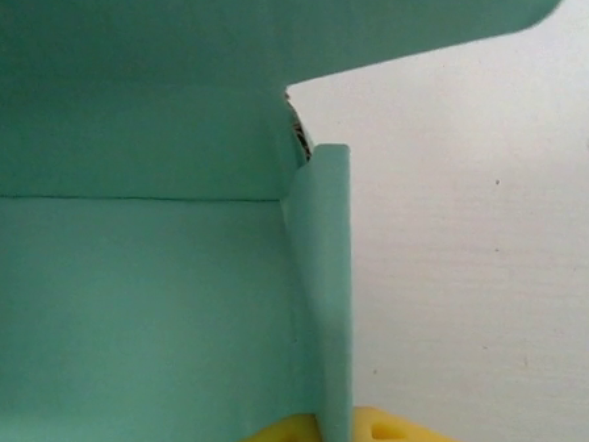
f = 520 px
Order the surface at (337, 141) and the surface at (75, 313) by distance to the camera: which is closest?
Answer:
the surface at (75, 313)
Which of the surface at (297, 263) and the surface at (517, 94) is the camera farther from?
Answer:
the surface at (517, 94)
Does the box floor at (87, 324) fall at a range of less than 0.083 metres from the camera?
Answer:
nope
Distance of the surface at (200, 290) from the lens?
Answer:
0.120 metres
camera to the surface at (145, 249) distance pls
Answer:
0.124 metres
Could you estimate how far the surface at (276, 254) is from the camera?
Answer:
0.121 metres
